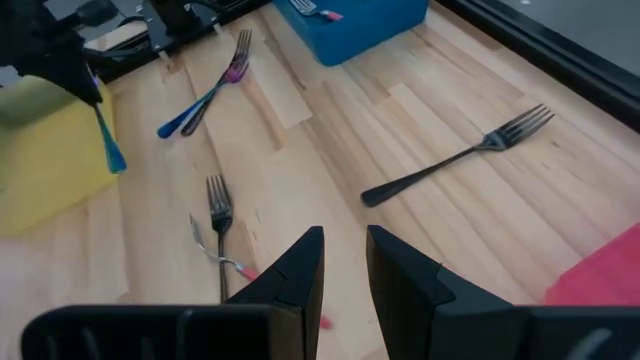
(1) Camera-to-point (360, 301) range?
Solution: Approximately 28.3 centimeters
(2) What's the distance from my viewpoint to point (450, 118)?
Solution: Approximately 36.6 centimeters
(3) From where this photo was taken, how far away is point (124, 52)?
Solution: Approximately 57.3 centimeters
(4) Roughly how far is point (124, 52) from point (450, 118) in the actual scene?
Solution: Approximately 56.0 centimeters
(5) How far is point (457, 292) from me, looking through this camera?
Solution: Approximately 6.4 centimeters
